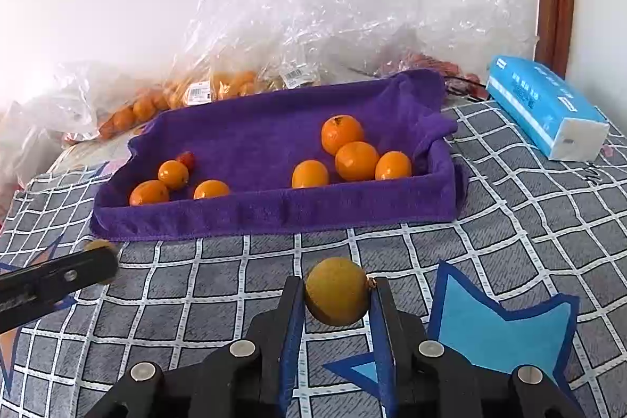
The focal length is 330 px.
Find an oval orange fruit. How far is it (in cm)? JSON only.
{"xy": [311, 173], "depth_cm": 26.9}
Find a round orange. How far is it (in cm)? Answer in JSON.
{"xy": [355, 161], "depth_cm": 28.1}
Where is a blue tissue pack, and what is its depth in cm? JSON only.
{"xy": [553, 113], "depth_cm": 26.9}
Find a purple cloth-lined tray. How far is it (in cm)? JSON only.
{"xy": [249, 142], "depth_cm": 37.0}
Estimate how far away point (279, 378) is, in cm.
7.0
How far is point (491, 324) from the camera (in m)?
0.179
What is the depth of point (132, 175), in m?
0.306
